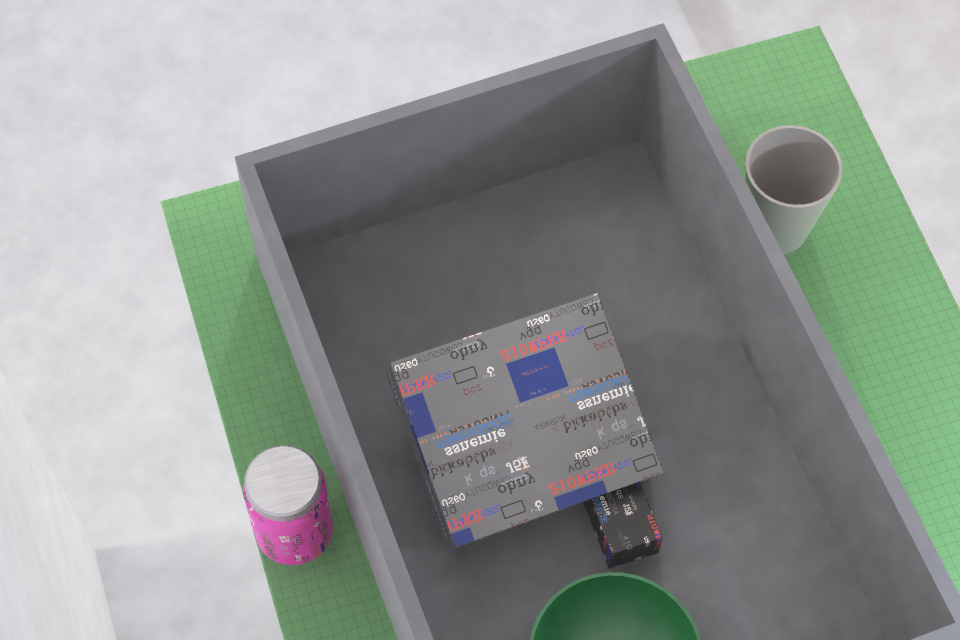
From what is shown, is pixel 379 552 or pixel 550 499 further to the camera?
pixel 550 499

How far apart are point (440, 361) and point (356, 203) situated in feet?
0.68

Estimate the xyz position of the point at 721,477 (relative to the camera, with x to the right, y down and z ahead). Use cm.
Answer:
(21.3, 13.9, 162.0)

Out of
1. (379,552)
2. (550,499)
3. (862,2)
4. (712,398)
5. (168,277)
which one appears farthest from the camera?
(862,2)

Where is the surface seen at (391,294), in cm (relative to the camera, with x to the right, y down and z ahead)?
(-8.2, -2.4, 170.1)

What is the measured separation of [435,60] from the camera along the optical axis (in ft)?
9.23

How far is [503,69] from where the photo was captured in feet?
9.21

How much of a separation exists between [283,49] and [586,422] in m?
1.41

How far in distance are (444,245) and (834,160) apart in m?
0.37

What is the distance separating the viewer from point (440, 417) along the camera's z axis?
1551 mm

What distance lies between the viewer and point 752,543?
1.59 m

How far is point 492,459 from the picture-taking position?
1550 mm

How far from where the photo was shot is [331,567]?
5.195ft

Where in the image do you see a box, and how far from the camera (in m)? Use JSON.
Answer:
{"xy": [522, 421], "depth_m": 1.558}

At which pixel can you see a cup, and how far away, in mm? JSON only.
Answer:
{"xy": [792, 179], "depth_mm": 1719}

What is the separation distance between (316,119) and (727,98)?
1080 mm

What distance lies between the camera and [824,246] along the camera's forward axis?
1731 millimetres

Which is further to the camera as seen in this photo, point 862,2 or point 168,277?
point 862,2

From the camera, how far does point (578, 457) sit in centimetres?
155.8
